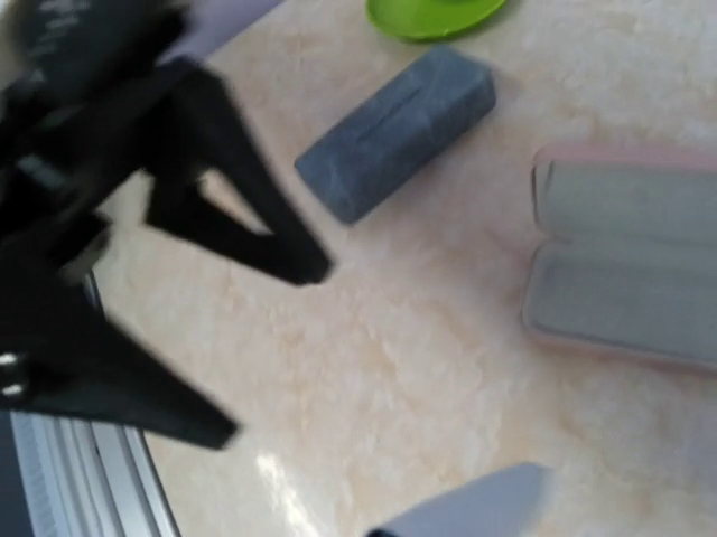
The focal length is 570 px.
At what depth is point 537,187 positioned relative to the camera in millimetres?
325

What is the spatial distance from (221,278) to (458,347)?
0.682ft

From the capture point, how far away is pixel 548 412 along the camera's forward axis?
319 millimetres

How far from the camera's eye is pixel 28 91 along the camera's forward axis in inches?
5.70

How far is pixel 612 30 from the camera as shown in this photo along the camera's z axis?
43.3cm

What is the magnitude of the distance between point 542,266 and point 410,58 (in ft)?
0.83

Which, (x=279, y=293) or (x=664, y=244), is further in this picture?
(x=279, y=293)

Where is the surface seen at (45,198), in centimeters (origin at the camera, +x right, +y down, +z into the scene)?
(-8.2, -1.9, 14.1)

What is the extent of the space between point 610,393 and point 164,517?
1.017ft

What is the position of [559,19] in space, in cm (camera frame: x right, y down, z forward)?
(18.1, -21.8, 46.0)

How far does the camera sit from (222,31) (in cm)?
66.8

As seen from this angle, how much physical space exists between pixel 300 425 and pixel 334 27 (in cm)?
40.9

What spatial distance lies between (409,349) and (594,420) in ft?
0.41

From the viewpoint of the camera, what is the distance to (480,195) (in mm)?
406

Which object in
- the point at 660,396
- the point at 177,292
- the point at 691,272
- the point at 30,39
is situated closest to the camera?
the point at 30,39

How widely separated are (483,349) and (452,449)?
2.57 inches

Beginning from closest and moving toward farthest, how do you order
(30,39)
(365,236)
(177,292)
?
1. (30,39)
2. (365,236)
3. (177,292)

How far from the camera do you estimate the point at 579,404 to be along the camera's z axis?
31.4 centimetres

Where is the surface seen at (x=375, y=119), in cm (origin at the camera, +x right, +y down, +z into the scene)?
(1.8, -11.5, 43.2)

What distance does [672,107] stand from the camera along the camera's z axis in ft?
1.24

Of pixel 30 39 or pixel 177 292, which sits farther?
pixel 177 292

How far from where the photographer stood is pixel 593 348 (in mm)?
325

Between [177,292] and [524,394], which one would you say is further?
[177,292]
